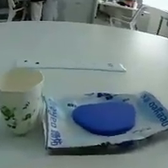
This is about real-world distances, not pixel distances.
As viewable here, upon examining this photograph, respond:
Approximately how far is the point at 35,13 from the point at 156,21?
2414 millimetres

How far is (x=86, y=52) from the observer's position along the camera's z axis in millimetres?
561

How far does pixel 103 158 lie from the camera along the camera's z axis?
0.23 meters

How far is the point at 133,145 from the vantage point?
252mm

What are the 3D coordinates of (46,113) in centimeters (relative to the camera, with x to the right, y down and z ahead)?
(-5.5, 4.2, 25.7)

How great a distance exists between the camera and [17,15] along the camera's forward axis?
2.64 meters

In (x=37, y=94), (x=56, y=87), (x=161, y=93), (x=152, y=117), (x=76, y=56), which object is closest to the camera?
(x=37, y=94)

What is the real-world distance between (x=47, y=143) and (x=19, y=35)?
57.7 centimetres

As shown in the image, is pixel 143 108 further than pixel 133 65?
No

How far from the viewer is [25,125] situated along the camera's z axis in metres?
0.23

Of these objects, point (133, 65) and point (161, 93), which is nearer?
point (161, 93)

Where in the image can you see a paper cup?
(16, 99)

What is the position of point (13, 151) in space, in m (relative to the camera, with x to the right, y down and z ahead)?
(-0.097, 0.088, 0.217)

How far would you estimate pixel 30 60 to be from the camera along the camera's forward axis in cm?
46.6

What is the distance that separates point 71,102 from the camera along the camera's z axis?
307 mm

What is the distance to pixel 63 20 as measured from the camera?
5.096 feet

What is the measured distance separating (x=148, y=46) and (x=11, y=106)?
70.3 centimetres

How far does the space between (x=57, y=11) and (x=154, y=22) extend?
268.8 cm
